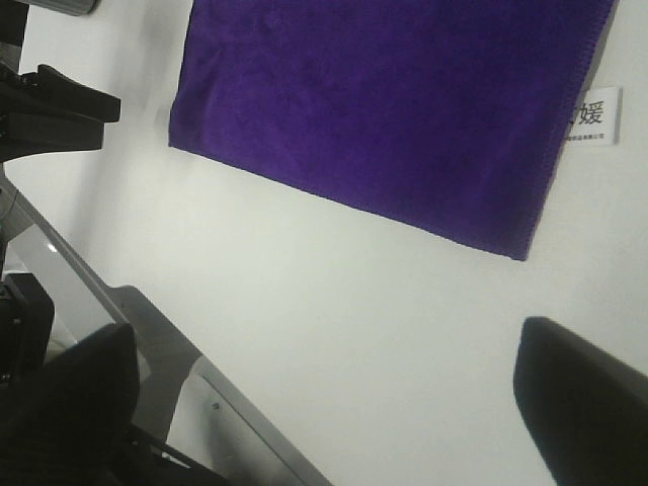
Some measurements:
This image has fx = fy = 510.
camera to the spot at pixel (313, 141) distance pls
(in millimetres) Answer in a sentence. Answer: The spot at pixel (313, 141) appears at a camera distance of 305 mm.
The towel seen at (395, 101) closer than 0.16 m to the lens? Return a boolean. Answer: False
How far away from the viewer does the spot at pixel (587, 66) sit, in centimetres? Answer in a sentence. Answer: In this image, the depth of the spot at pixel (587, 66) is roughly 21 cm.
